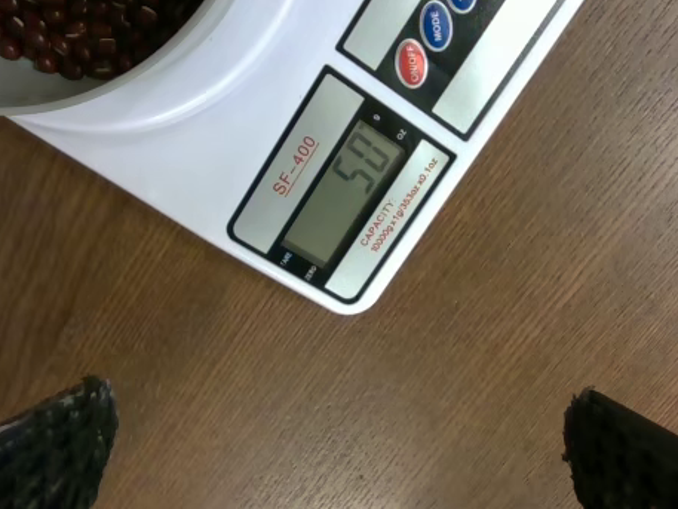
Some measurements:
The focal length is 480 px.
The white scale at (297, 135) and the display at (367, 161) are 2.6 centimetres apart.
Judging from the image, the display is about 5.2 centimetres long.
The breadth of the display is about 1.9 centimetres.
